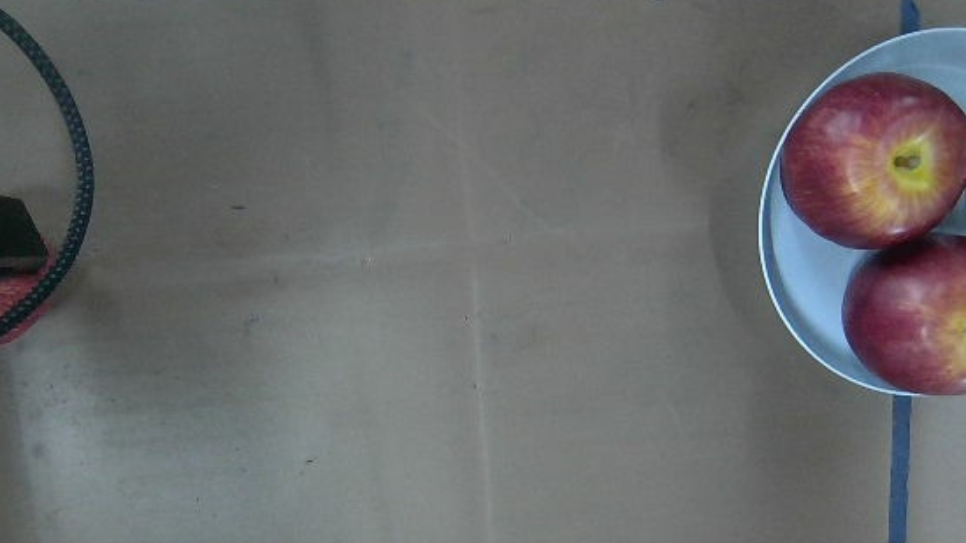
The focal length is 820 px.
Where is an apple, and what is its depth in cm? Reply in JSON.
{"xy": [877, 155], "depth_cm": 35.3}
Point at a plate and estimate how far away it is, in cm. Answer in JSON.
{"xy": [807, 269], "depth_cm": 42.2}
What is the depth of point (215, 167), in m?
0.42
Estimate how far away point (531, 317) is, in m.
0.44
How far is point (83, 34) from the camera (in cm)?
41.1
